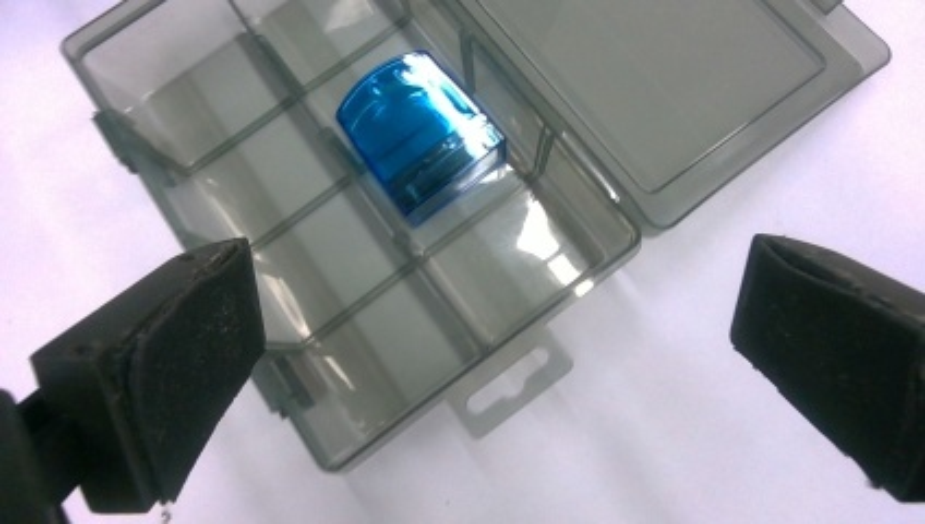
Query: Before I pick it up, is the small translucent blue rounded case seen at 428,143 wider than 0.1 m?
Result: No.
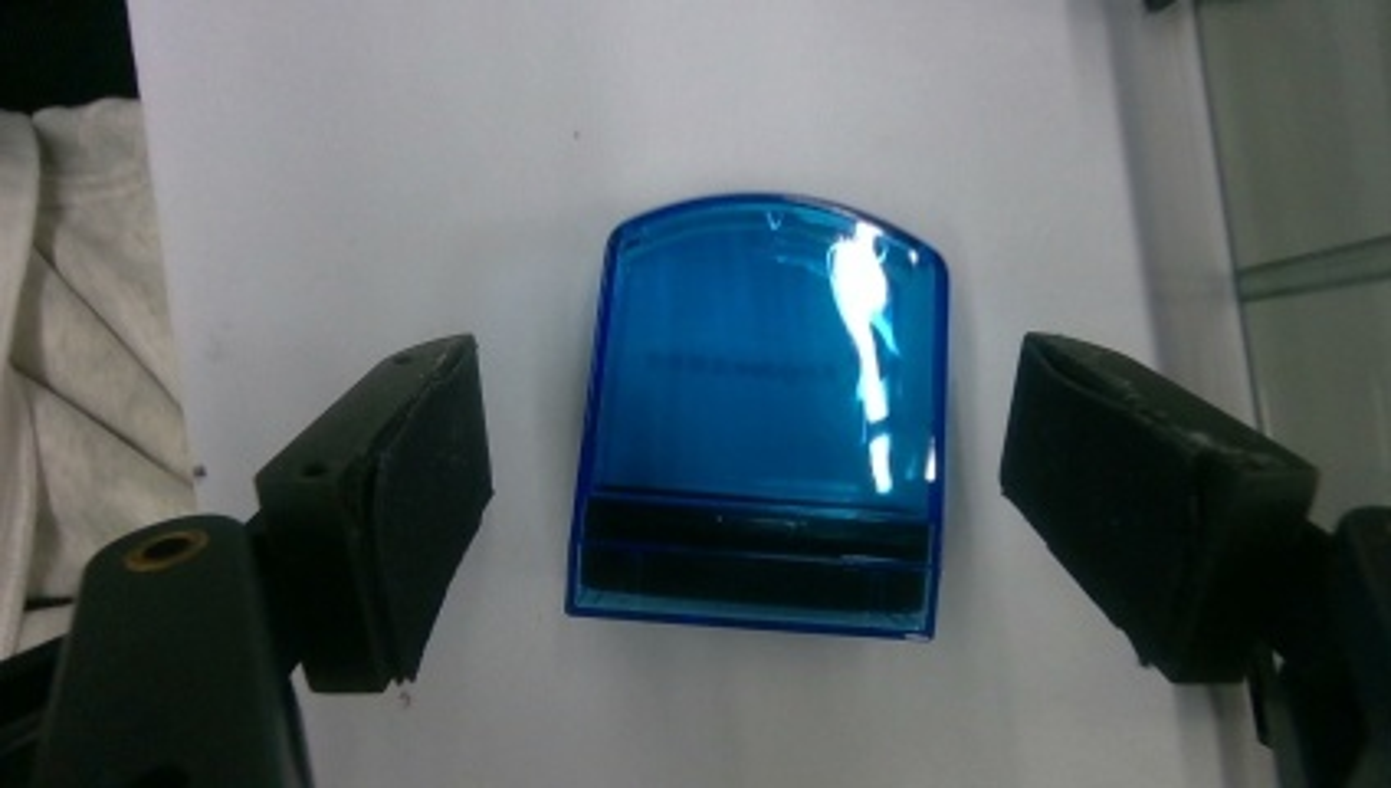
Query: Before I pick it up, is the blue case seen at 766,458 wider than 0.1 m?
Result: No.
